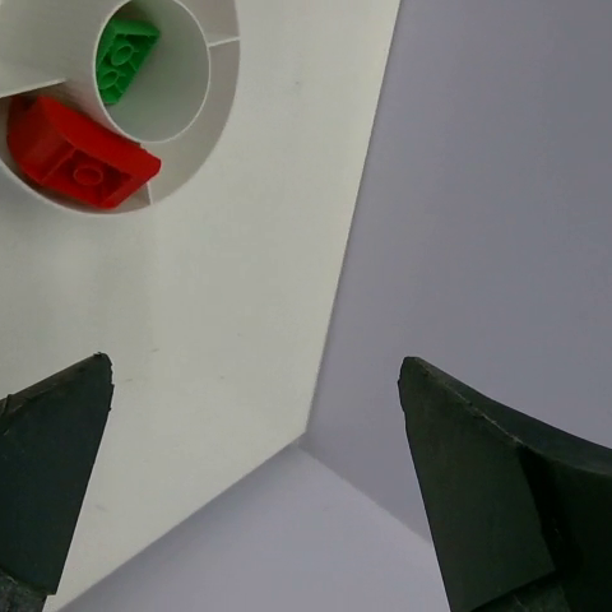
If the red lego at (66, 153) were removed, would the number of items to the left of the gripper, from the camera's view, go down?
Yes
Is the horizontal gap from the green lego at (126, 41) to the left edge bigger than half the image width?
No
